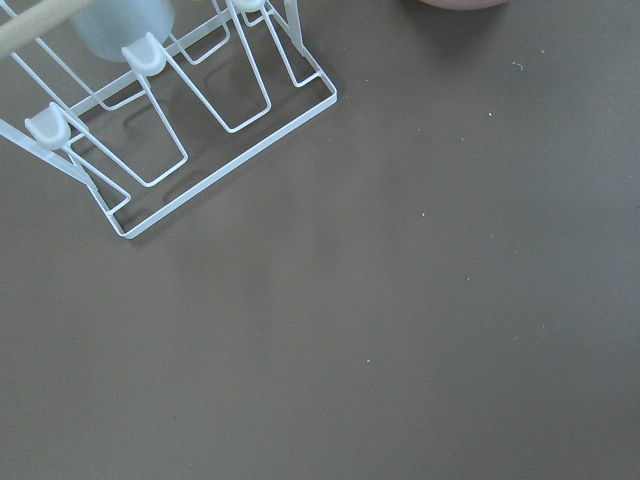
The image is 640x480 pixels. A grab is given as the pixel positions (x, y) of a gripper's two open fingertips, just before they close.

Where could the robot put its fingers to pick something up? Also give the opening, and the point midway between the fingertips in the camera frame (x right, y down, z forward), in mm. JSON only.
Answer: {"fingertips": [[46, 164], [103, 123]], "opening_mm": 42, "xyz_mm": [-151, -61, 285]}

